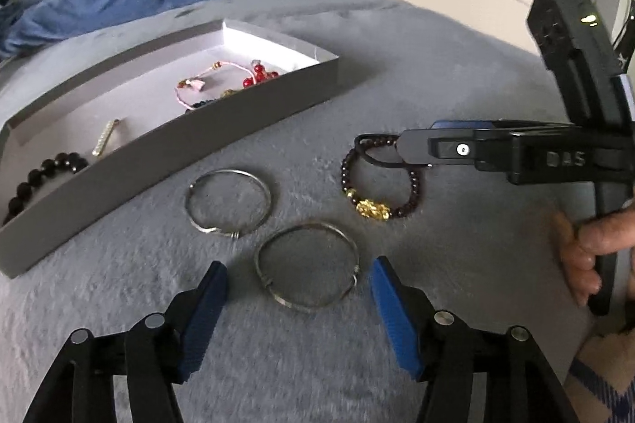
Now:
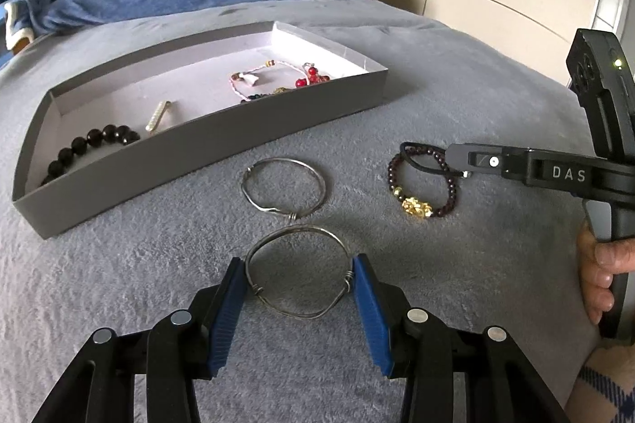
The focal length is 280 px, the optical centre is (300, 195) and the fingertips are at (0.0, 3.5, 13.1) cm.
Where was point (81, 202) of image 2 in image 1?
[41, 237]
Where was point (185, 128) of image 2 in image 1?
[132, 146]
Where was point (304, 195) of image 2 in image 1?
[249, 208]
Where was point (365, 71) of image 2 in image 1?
[315, 62]
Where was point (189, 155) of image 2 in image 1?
[136, 175]
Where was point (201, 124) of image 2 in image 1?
[147, 140]
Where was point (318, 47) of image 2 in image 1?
[268, 41]
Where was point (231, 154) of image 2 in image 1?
[177, 170]
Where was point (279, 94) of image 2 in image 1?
[225, 98]
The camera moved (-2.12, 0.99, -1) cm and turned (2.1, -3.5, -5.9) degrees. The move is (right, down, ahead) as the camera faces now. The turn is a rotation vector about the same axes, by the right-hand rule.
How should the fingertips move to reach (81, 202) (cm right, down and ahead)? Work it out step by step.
Same point in image 1: (41, 237)
Lens distortion: too large to triangulate
Depth ~ 12.1 cm
Right of the camera ~ -12.3 cm
Down from the camera ~ 0.4 cm
From the fingertips = (right, down, depth) - fingertips = (-12.3, 0.4, 12.1) - (0.0, 3.5, 13.1) = (-12.3, -3.1, -1.0) cm
If I closed now, would that point be between the fingertips? no
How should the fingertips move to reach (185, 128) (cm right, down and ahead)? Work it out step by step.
Same point in image 1: (132, 146)
Lens distortion: too large to triangulate
Depth ~ 13.8 cm
Right of the camera ~ -6.2 cm
Down from the camera ~ -3.6 cm
From the fingertips = (right, down, depth) - fingertips = (-6.2, -3.6, 13.8) - (0.0, 3.5, 13.1) = (-6.2, -7.1, 0.7) cm
If I closed now, would that point be between the fingertips? no
